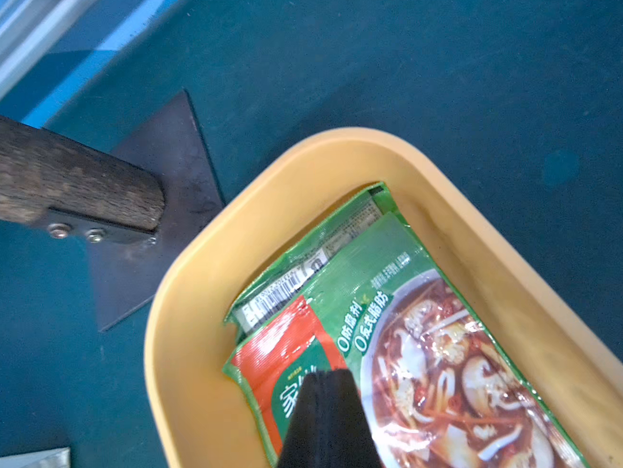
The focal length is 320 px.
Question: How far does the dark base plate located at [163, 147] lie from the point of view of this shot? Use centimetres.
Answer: 27.8 cm

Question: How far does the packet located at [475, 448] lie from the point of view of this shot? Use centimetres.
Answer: 12.6 cm

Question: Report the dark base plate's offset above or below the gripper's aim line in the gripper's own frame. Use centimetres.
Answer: 0.9 cm up

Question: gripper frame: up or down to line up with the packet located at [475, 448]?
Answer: down

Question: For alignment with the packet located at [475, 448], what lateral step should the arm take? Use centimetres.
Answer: 6.2 cm right

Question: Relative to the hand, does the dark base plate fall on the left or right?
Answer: left

